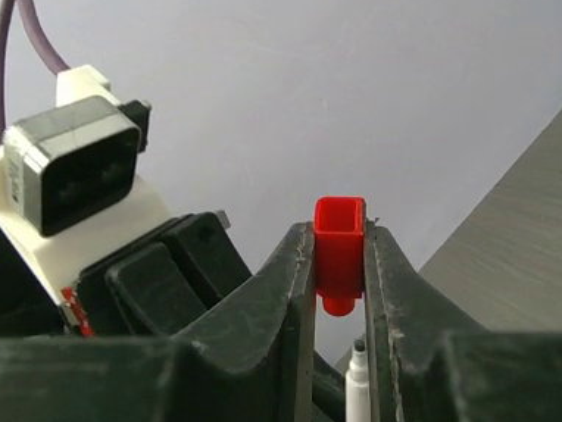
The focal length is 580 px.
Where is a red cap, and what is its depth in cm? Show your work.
Position in the image: (339, 215)
Endpoints: (339, 197), (339, 315)
Size in pixels = 315 - 197 = 118 px
True size ≈ 3.1 cm
Depth = focal length * true size / size in pixels = 580 * 3.1 / 118 = 15.2 cm
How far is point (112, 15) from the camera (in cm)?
72.8
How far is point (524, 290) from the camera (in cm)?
63.8
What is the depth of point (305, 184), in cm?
82.1
